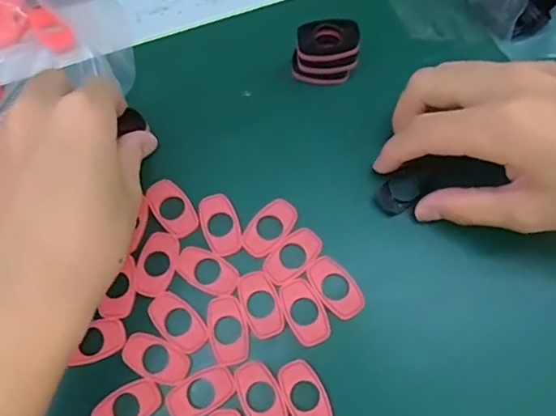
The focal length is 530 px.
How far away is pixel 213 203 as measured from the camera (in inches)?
10.81

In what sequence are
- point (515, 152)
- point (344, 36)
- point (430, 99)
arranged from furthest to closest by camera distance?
point (344, 36) → point (430, 99) → point (515, 152)

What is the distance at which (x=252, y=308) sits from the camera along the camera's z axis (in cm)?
25.7

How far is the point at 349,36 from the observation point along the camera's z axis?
27.3cm

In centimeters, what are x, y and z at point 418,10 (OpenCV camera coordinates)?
(8.3, -11.7, 31.4)

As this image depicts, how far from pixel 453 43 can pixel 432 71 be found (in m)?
0.07

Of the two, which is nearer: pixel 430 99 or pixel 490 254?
pixel 430 99

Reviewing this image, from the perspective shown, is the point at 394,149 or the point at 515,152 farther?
the point at 394,149

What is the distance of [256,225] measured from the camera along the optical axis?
271 mm

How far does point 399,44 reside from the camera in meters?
0.30

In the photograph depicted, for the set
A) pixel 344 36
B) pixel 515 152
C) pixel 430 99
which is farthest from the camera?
pixel 344 36

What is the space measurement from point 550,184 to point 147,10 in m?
0.24

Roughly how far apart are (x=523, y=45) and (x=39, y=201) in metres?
0.27

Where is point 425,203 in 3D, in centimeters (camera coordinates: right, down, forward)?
(7.3, -0.2, 26.2)

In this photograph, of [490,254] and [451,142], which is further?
[490,254]

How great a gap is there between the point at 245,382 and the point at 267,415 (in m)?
0.02

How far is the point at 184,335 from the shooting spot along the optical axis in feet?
0.84

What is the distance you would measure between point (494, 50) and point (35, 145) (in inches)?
9.70

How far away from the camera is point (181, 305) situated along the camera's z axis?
260 millimetres

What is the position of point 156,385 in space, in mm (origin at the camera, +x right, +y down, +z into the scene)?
(-57, 84, 250)

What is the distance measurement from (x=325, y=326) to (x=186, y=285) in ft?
0.23

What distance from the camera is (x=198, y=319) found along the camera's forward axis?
0.846 ft

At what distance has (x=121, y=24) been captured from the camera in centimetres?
30.9
